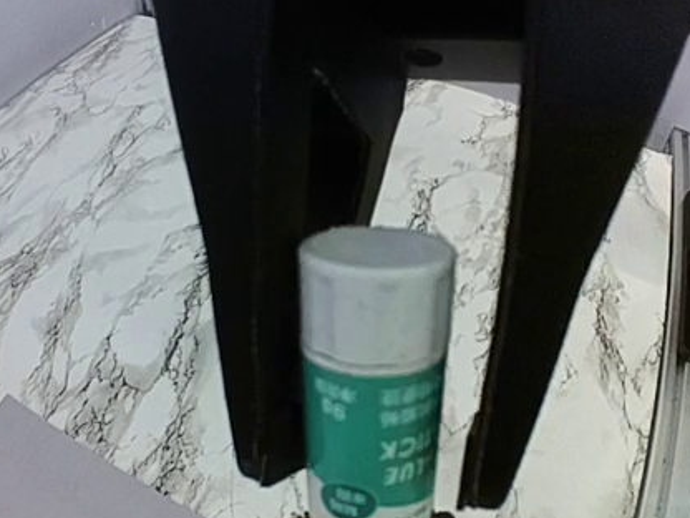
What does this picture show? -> A green and white glue stick stands between the black fingers of a gripper, above a white surface with dark marble veining.
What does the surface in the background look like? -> White marble with dark veins
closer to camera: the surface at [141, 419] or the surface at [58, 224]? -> surface at [141, 419]
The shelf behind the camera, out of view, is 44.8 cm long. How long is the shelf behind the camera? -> 44.8 cm
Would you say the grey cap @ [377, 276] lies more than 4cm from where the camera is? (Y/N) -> Y
